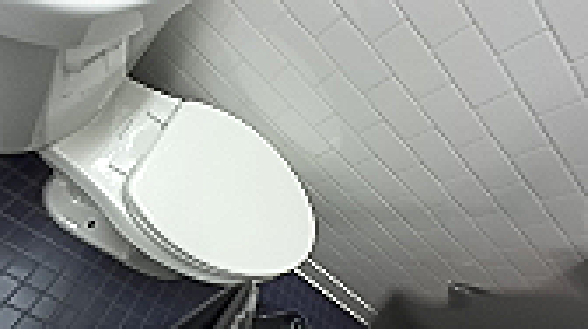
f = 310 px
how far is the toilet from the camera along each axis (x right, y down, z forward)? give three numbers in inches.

-8.9, 1.4, 23.8

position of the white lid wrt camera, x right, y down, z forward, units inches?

-5.9, 2.1, 26.2

